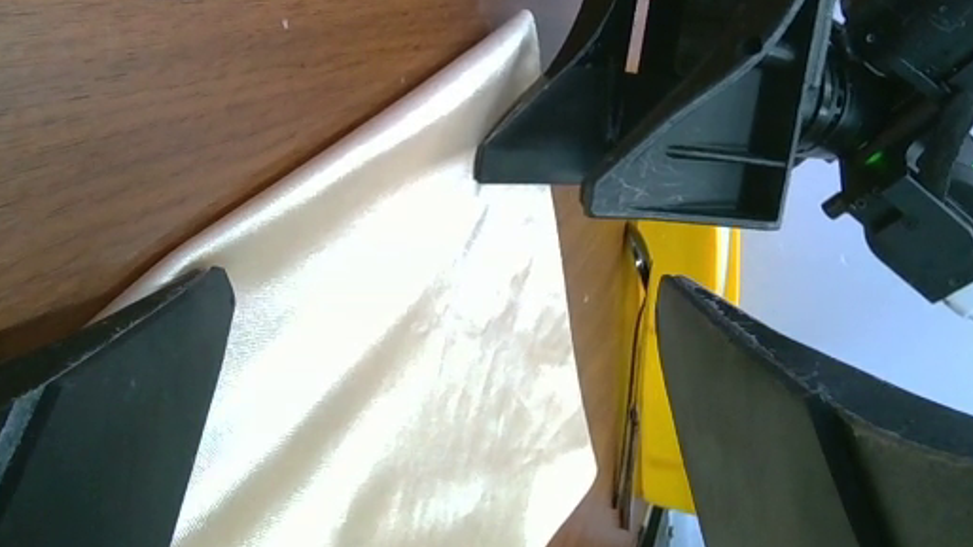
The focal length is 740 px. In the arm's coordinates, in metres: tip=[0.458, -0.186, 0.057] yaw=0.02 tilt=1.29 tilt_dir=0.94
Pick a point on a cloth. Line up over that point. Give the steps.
Cloth: pixel (394, 462)
Going straight down, the gripper lands at: (258, 275)
Gap right in the image ≈ 0.066 m
Gap up in the image ≈ -0.065 m
Image right, in the arm's axes = (cos(yaw), sin(yaw)) = (cos(0.02), sin(0.02)) = (1.000, 0.020)
Image up, in the arm's axes = (-sin(yaw), cos(yaw)) = (-0.020, 1.000)
Move = gap right × image right + gap up × image up = 0.066 × (1.000, 0.020) + (-0.065) × (-0.020, 1.000) = (0.067, -0.064) m
New position = tip + move = (0.458, -0.186) + (0.067, -0.064) = (0.525, -0.250) m
Length of the move = √(0.067² + (-0.064)²) = 0.093 m
Lined up before moving (within 0.02 m)? 0.093 ≥ 0.02, so no
